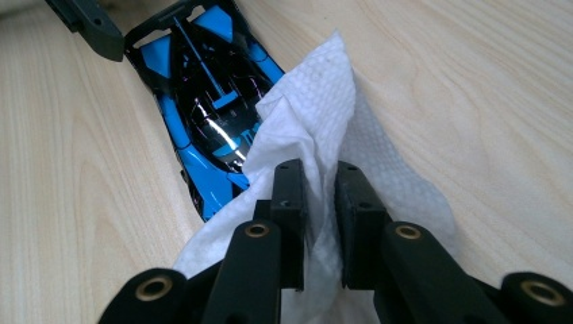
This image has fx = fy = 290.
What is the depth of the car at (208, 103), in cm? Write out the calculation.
Physical span ≈ 6.6 cm
Edges: (165, 123), (281, 70)
Apparent span = √((281 - 165)² + (123 - 70)²) = 128 px
Depth = focal length · physical span / apparent span = 290 · 6.6 / 128 = 15.0 cm
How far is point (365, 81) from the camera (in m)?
0.158
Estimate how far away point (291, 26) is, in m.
0.190
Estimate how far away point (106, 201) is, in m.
0.157
